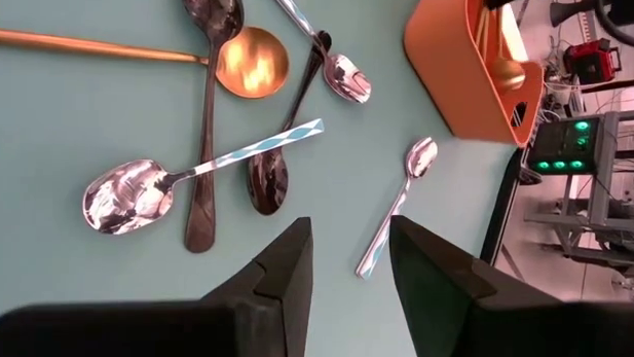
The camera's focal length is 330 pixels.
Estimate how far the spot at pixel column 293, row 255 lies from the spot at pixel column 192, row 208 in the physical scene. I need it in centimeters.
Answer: 16 centimeters
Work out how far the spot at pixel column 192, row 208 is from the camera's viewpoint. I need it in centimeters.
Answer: 21 centimeters
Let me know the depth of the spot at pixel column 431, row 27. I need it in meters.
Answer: 0.34 meters
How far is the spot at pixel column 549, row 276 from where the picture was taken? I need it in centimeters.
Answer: 339 centimeters
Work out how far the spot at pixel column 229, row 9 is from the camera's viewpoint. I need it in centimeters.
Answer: 22 centimeters
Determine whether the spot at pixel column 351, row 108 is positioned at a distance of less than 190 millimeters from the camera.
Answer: no
